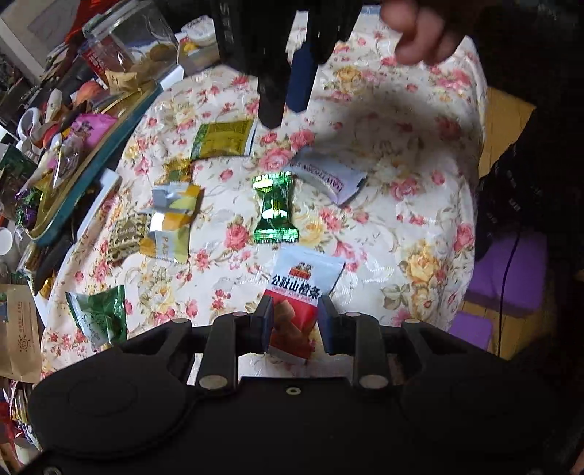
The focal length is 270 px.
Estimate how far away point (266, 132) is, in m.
0.261
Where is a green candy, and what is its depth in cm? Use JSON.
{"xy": [275, 209], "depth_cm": 20.6}
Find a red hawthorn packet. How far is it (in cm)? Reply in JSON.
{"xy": [303, 292], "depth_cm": 18.2}
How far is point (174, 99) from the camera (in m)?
0.319
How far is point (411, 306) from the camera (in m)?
0.169
